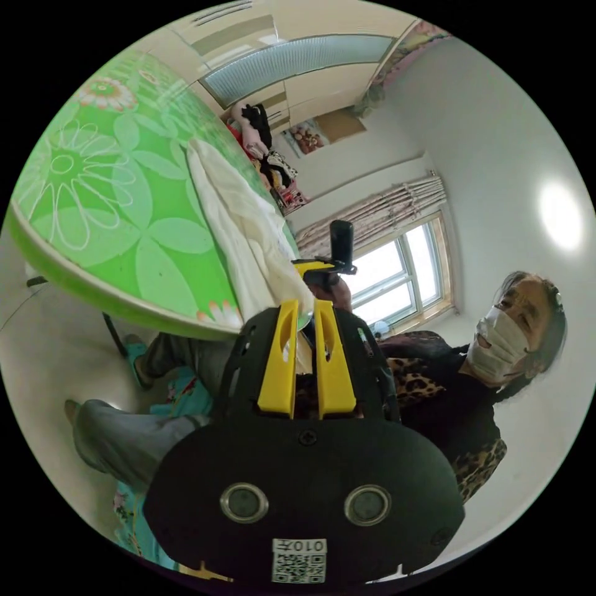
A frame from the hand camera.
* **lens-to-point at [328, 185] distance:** 203 cm
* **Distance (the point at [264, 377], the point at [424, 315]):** 369 cm
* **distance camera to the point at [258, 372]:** 7 cm
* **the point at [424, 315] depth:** 284 cm
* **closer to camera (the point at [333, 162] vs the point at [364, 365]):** The point at [364, 365]
